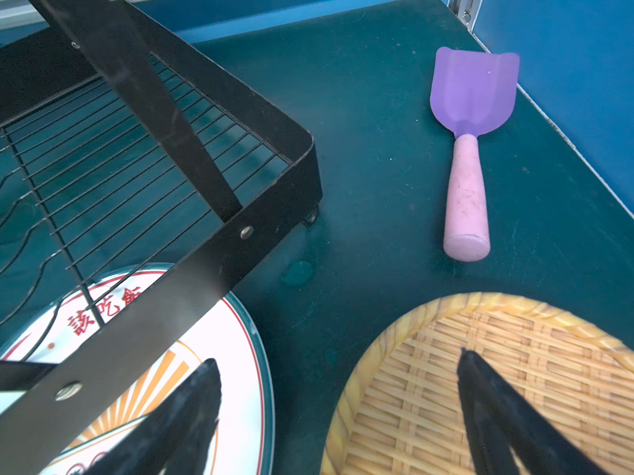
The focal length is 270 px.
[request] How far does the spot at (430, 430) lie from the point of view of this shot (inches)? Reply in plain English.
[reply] Seen from the camera, the spot at (430, 430) lies at a depth of 5.4 in.
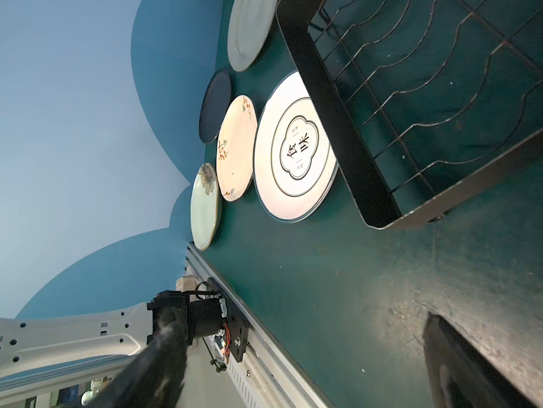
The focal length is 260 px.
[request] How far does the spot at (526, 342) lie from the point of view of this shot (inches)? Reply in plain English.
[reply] Seen from the camera, the spot at (526, 342) lies at a depth of 6.4 in.
